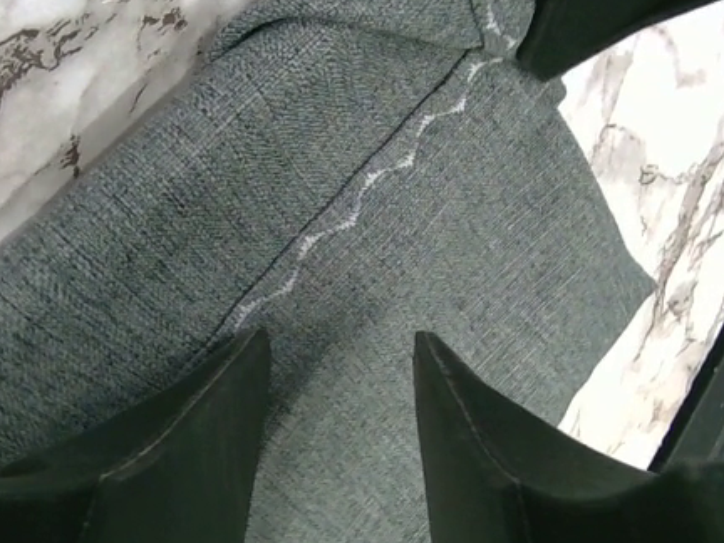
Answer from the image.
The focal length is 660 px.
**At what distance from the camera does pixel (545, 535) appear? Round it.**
Depth: 5 centimeters.

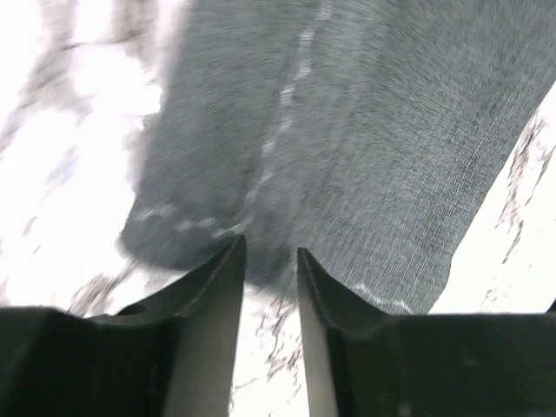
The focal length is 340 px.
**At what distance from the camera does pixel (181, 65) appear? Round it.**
Depth: 14 centimeters.

